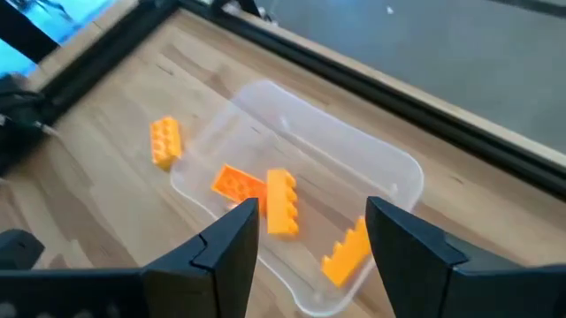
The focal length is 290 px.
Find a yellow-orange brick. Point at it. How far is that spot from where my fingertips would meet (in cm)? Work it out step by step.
Where the fingertips would meet: at (314, 208), depth ≈ 10.9 cm
Yellow-orange brick: at (164, 128), depth ≈ 38.2 cm
Ahead = object depth - fingertip depth = 38.2 - 10.9 = 27.3 cm
Right of the fingertips ≈ -17.5 cm
Down from the fingertips ≈ -6.1 cm
Distance = √(ahead² + right² + down²) = √(27.3² + (-17.5)² + (-6.1)²) = 33.0 cm
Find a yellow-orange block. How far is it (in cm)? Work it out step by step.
Pixel: (350, 252)
Opposite edges: (339, 242), (361, 261)
Span in the image = √((361 - 339)² + (261 - 242)²) = 29 px
Physical span ≈ 2.4 cm
Depth = focal length · physical span / span in the image = 290 · 2.4 / 29 = 24.0 cm
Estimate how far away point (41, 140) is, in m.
0.464
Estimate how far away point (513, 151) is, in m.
0.270
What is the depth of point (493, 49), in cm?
124.0
